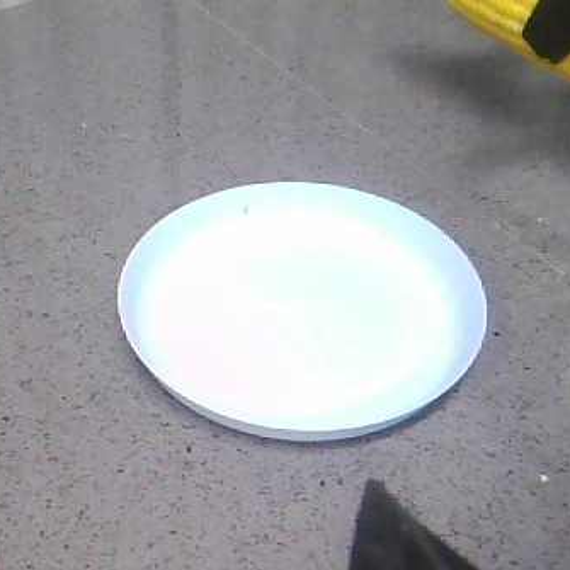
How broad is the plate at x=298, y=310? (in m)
The plate at x=298, y=310: about 0.181 m.
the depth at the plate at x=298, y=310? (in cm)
43.4 cm from the camera.
